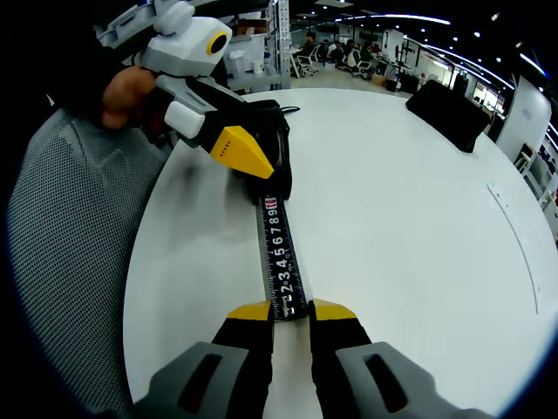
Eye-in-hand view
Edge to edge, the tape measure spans 2.4 cm.
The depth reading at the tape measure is 12.4 cm.
